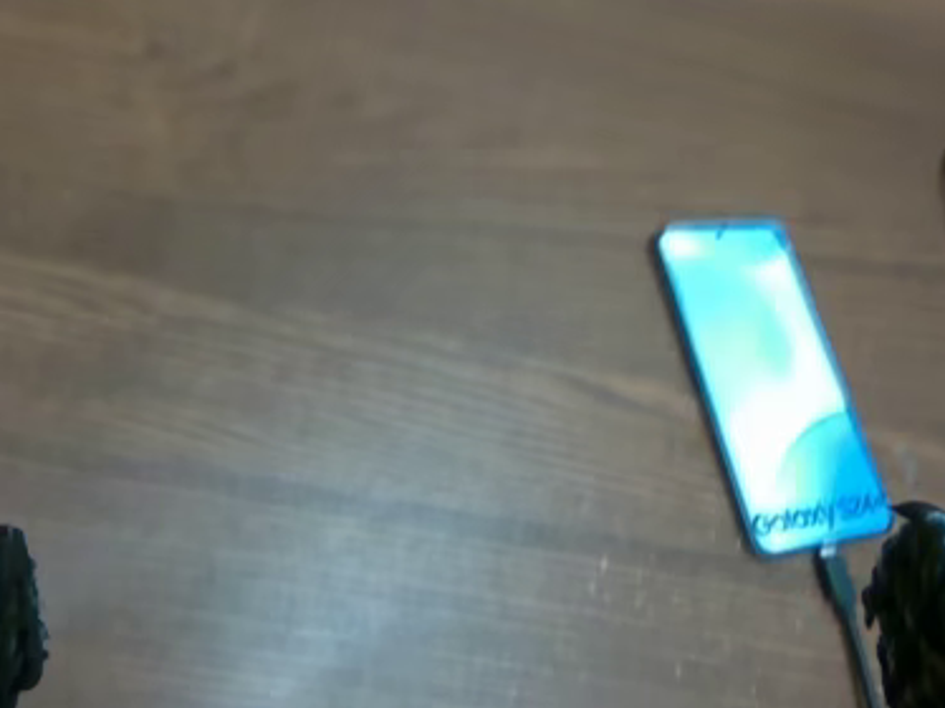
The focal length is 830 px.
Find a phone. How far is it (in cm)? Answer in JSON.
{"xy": [766, 383], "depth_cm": 38.1}
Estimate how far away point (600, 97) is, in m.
0.446
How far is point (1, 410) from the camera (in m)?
0.298
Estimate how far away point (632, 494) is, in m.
0.348
